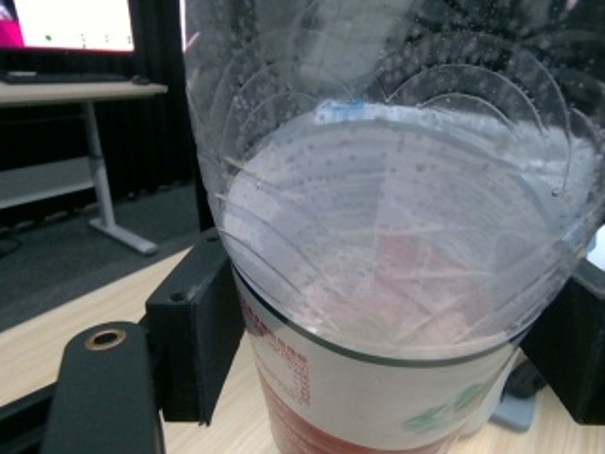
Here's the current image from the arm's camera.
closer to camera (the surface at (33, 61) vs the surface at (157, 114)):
The surface at (33, 61)
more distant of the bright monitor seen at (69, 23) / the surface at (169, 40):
The surface at (169, 40)
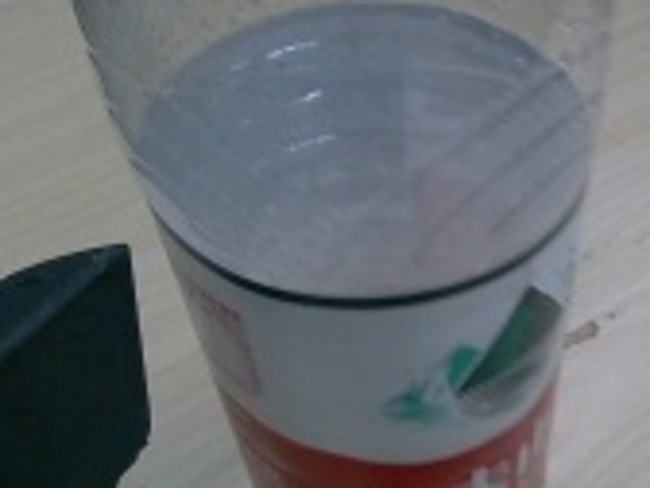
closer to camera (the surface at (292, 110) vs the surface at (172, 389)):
The surface at (292, 110)
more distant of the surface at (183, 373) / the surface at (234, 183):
The surface at (183, 373)
